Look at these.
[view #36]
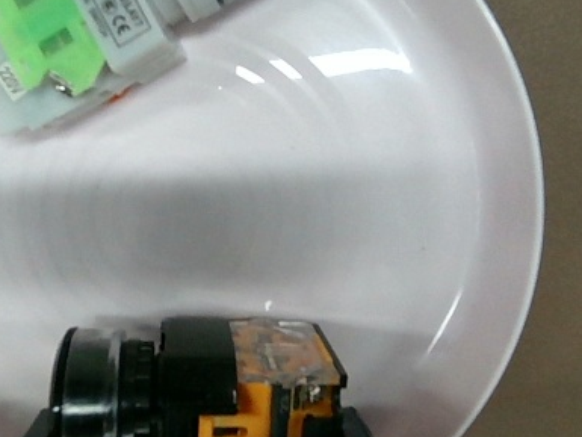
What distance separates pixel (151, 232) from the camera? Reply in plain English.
162 mm from the camera.
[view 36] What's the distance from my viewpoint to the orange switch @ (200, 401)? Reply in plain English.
Its depth is about 132 mm.
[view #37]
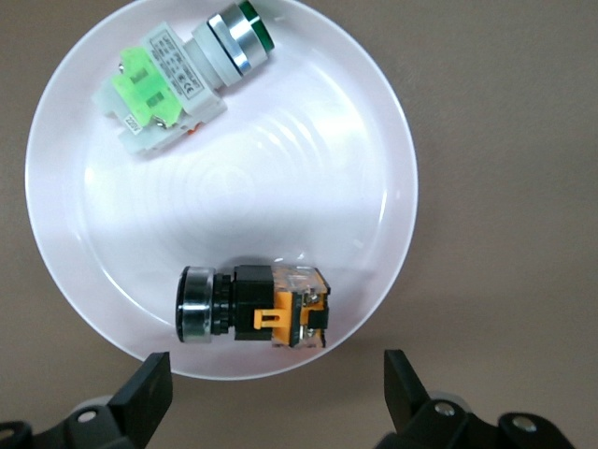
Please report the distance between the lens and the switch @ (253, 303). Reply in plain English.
Roughly 160 mm from the viewpoint.
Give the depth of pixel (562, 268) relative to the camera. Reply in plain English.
Somewhere near 191 mm.
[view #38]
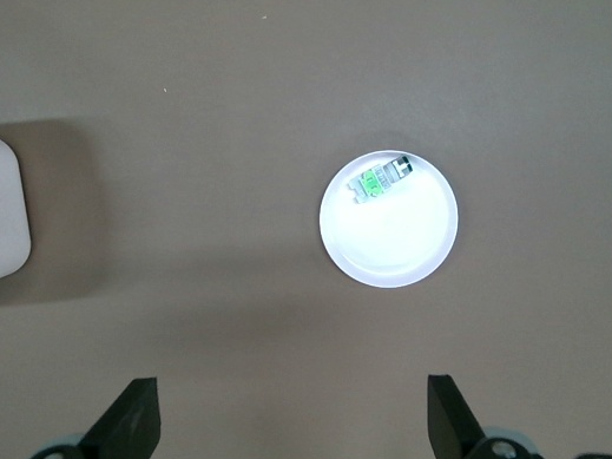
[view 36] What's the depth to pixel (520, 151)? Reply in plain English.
The camera is 145 mm from pixel (520, 151).
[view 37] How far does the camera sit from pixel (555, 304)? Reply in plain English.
Roughly 194 mm from the viewpoint.
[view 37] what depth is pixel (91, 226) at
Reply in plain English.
Pixel (91, 226) sits about 187 mm away.
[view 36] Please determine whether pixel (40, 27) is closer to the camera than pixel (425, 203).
Yep.
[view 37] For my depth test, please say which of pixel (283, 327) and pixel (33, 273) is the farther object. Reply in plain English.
Pixel (33, 273) is more distant.
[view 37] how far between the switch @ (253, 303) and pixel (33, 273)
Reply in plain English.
Roughly 129 mm in a straight line.
